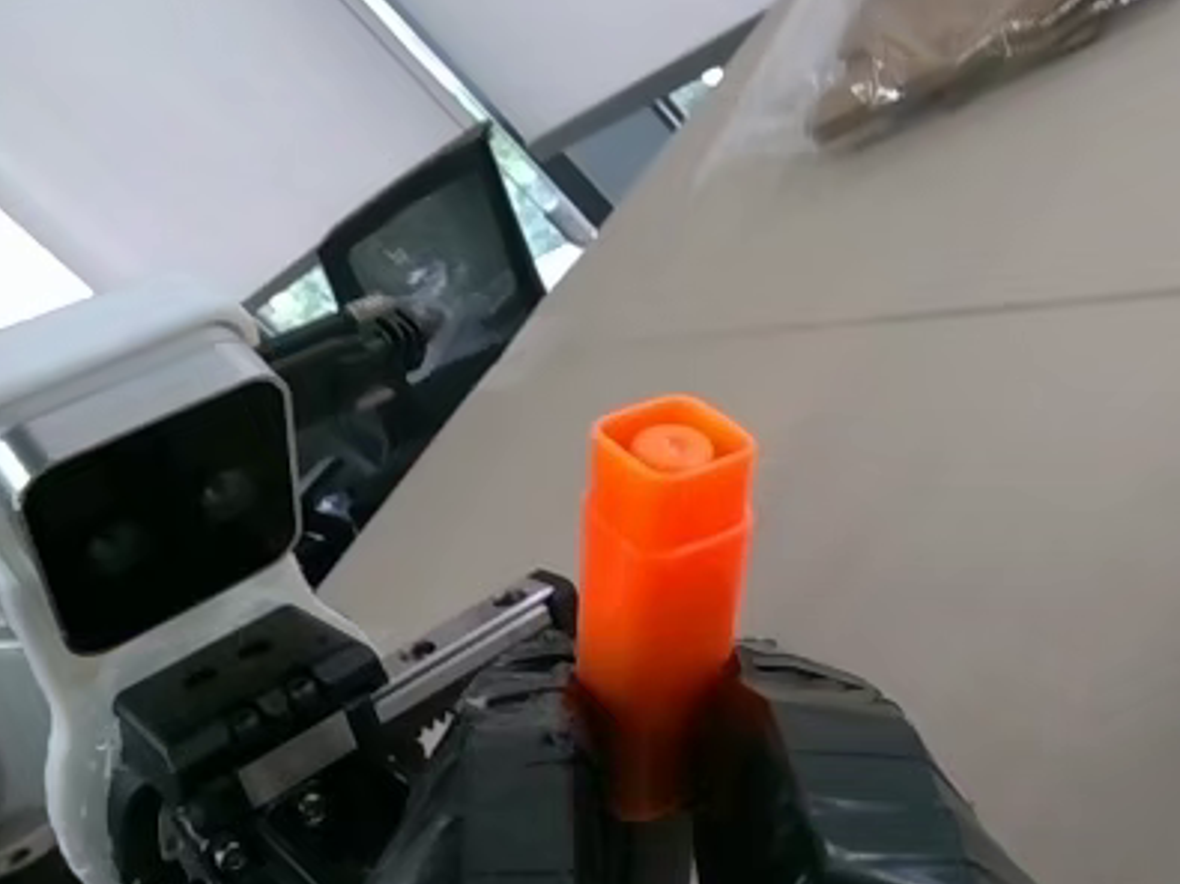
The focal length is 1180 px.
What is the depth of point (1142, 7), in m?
0.41
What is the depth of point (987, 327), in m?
0.36
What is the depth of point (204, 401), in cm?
16.8
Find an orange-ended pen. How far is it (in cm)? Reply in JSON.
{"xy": [667, 506], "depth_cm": 8.0}
